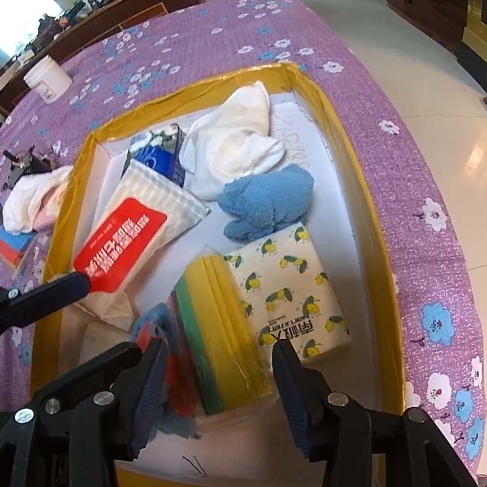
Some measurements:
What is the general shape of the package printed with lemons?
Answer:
Roughly rectangular
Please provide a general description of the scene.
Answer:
An open white box with yellow-covered edges rests on a purple floral tablecloth and holds crumpled cloths and several soft packages, including a red-and-white one and one printed with lemons. Black gripper parts extend into view from the lower edge and the left side. A white container lies on the table at the upper left, and a pale tiled floor is visible at the right.
The tissue pack at <290, 285> — how wide is it in reality in inches?
Answer:
1.9 inches
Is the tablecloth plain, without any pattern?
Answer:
No, it is patterned.
